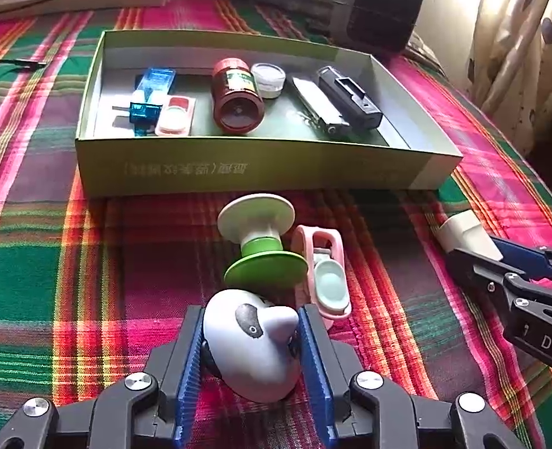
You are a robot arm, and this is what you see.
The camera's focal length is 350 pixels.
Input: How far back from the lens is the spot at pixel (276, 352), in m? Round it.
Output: 0.11 m.
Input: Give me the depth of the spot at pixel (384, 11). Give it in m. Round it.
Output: The spot at pixel (384, 11) sits about 0.37 m away.
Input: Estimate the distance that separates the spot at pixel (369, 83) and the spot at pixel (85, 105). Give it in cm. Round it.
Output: Estimated: 26 cm.
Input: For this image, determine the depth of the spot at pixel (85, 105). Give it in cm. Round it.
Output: Close to 15 cm.
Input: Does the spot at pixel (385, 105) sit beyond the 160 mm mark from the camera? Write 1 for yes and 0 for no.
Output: 1
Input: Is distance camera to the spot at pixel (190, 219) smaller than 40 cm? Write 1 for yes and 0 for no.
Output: 1
